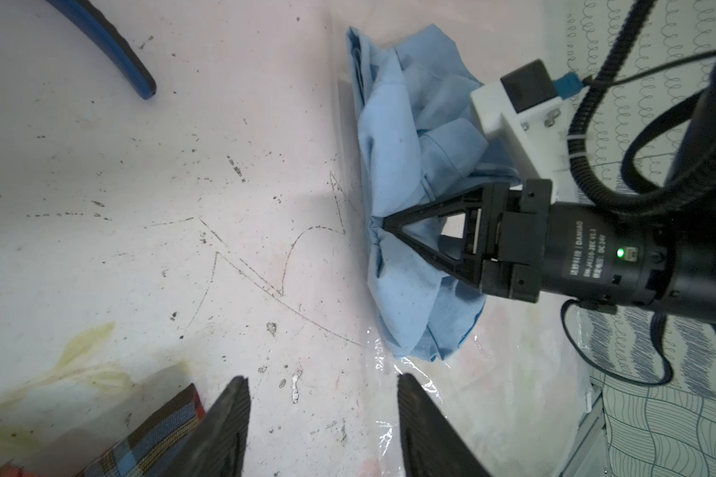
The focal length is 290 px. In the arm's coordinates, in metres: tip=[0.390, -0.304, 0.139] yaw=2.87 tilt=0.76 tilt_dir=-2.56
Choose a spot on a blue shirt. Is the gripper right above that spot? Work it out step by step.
Blue shirt: pixel (398, 126)
Going straight down, the gripper lands at: (231, 322)
Offset right in the picture ≈ 0.089 m
Offset up in the picture ≈ 0.122 m
Picture right, in the arm's axes = (cos(yaw), sin(yaw)) = (cos(2.87), sin(2.87)) = (-0.963, 0.268)
Picture up, in the arm's axes = (-sin(yaw), cos(yaw)) = (-0.268, -0.963)
Move = offset right × picture right + offset up × picture up = 0.089 × (-0.963, 0.268) + 0.122 × (-0.268, -0.963) = (-0.118, -0.094) m
New position = tip + move = (0.390, -0.304) + (-0.118, -0.094) = (0.272, -0.398) m
Distance to move = √((-0.118)² + (-0.094)²) = 0.151 m
Lined up (within 0.02 m)? 0.151 ≥ 0.02, so no
